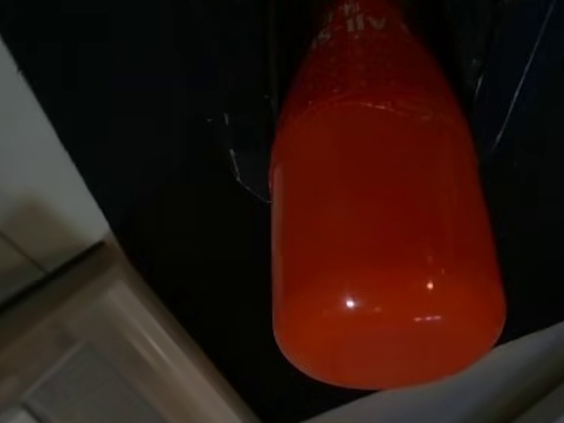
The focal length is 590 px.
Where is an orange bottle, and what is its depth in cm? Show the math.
Pixel: (390, 294)
Endpoints: (271, 191), (479, 189)
Size in the image = √((479 - 271)² + (191 - 189)²) = 208 px
Physical size ≈ 2.3 cm
Distance from the camera = focal length · physical size / size in the image = 590 · 2.3 / 208 = 6.5 cm
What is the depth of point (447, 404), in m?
0.78
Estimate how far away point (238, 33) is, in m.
0.06
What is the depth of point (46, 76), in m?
0.69
